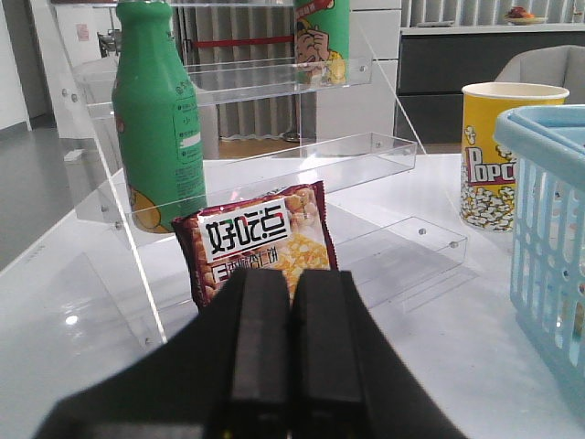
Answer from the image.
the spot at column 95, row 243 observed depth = 59 cm.
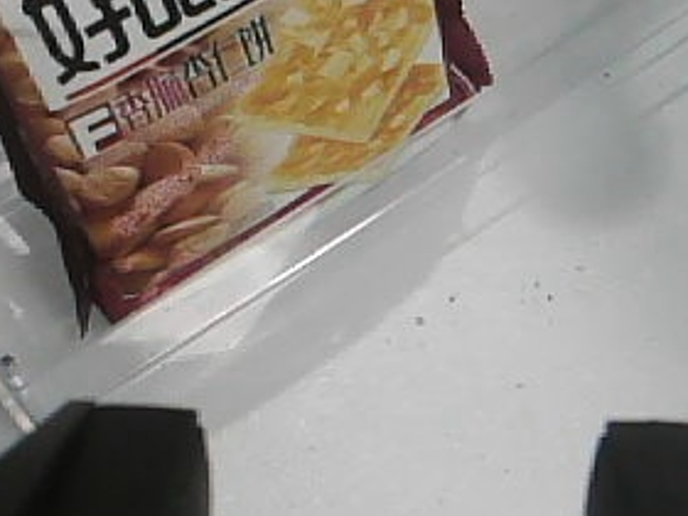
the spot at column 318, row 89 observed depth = 34 cm.
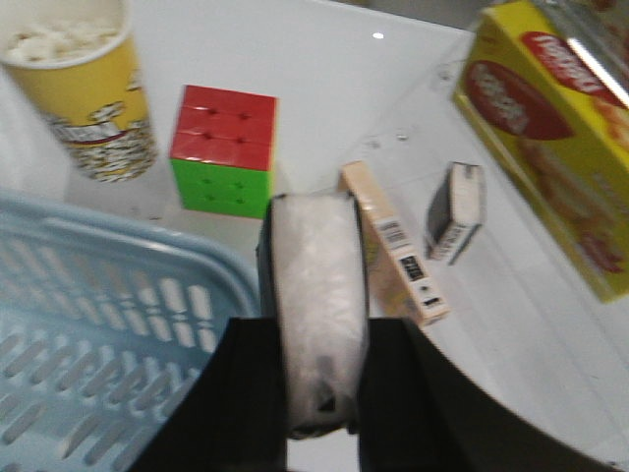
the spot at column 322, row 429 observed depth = 9 cm.
